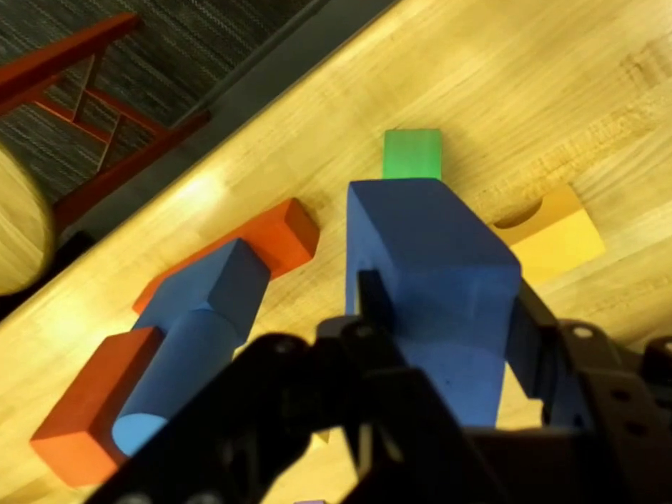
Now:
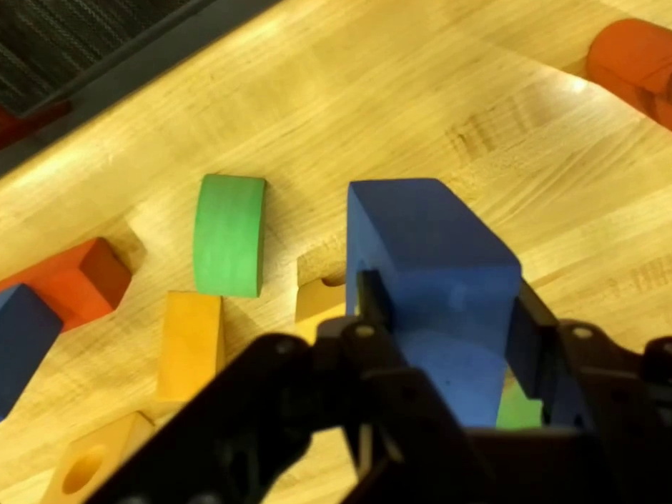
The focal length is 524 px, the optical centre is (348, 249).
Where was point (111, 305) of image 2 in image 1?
[310, 255]
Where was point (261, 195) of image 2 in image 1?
[439, 144]
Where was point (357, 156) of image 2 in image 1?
[529, 98]
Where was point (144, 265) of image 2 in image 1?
[330, 221]
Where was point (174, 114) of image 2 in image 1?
[359, 77]
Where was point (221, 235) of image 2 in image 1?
hidden
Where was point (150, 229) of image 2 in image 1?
[337, 185]
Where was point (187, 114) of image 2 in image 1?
[370, 75]
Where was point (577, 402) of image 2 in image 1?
on the gripper
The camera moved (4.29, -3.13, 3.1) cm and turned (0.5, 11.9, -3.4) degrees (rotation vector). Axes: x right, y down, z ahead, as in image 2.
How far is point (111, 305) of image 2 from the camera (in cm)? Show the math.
In image 1: (310, 255)
Lens distortion: small
Without the rotation = (310, 255) rotated by (-0.5, -11.9, 3.4) degrees = (197, 254)
Parallax in x = 197 - 111 = 86 px
Pixels from centre = 197 - 348 = -151 px
Depth = (focal length × move right - pixels from centre × move ahead) / parallax = (524 × 4.29 - (-151) × 3.1) / 86 = (2247.96 - (-468.1)) / 86 = 2716.06 / 86 = 31.6 cm
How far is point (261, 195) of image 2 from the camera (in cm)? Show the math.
In image 1: (439, 144)
Lens distortion: small
Without the rotation = (439, 144) rotated by (-0.5, -11.9, 3.4) degrees = (335, 153)
Parallax in x = 335 - 261 = 74 px
Pixels from centre = 335 - 348 = -13 px
Depth = (focal length × move right - pixels from centre × move ahead) / parallax = (524 × 4.29 - (-13) × 3.1) / 74 = (2247.96 - (-40.3)) / 74 = 2288.26 / 74 = 30.9 cm
